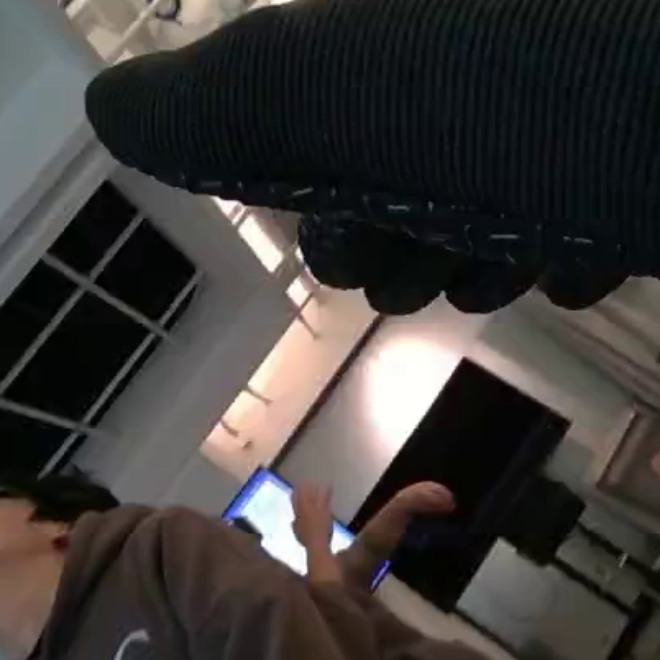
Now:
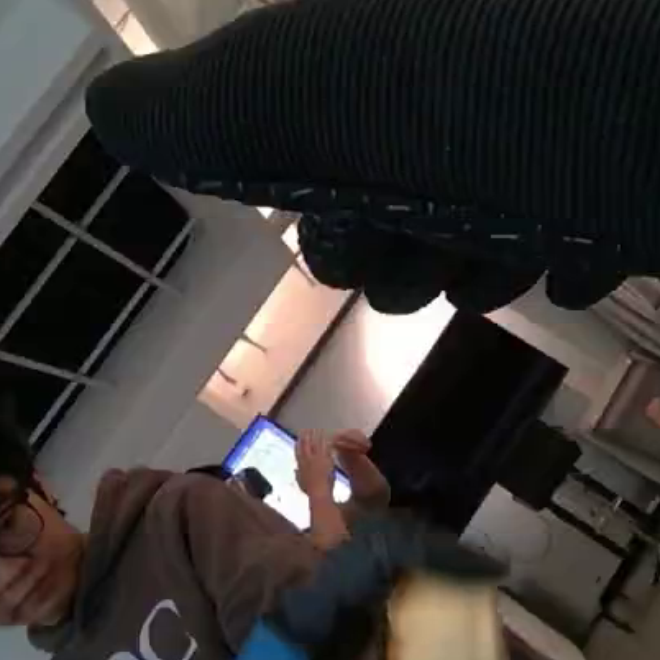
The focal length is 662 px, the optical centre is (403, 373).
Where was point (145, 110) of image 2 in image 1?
on the gripper
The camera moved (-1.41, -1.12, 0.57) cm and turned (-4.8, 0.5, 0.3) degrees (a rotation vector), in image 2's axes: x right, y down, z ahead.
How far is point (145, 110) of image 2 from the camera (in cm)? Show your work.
Match in image 1: it moves with the camera, so can't triangulate
Depth by eye ≈ 8.9 cm
